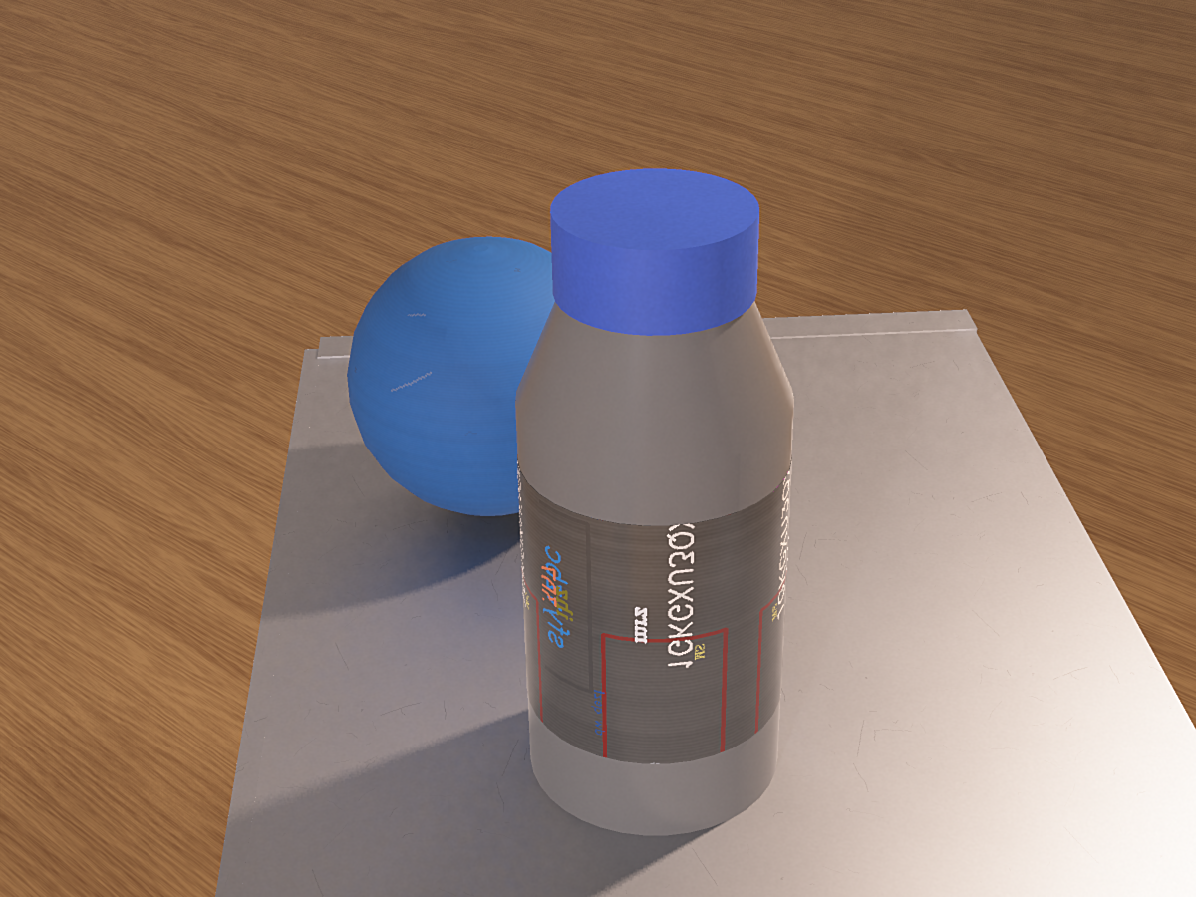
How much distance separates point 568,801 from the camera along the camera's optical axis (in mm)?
294

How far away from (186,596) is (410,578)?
3.123 ft

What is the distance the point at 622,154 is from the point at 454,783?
1737 mm

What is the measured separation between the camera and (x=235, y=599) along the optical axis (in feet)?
4.150

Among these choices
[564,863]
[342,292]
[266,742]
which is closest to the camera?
[564,863]

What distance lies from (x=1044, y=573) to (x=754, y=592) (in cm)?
10.2

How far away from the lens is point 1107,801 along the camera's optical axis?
0.971 feet

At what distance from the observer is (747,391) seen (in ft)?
0.850

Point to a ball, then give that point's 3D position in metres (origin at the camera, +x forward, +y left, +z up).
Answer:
(450, 370), at (0.339, 0.028, 0.015)

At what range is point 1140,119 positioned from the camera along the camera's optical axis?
207.0 cm

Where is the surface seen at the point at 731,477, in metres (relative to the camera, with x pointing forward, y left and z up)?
(0.260, -0.019, -0.004)

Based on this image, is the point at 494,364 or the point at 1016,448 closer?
the point at 494,364

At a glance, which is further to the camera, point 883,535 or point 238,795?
point 883,535

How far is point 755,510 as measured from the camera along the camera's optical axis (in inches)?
10.47

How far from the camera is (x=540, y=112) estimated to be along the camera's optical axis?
211.9 cm

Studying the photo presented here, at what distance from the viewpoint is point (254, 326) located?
1.639 m

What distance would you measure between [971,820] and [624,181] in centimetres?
11.8

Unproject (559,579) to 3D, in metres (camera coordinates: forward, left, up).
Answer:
(0.272, 0.006, -0.020)
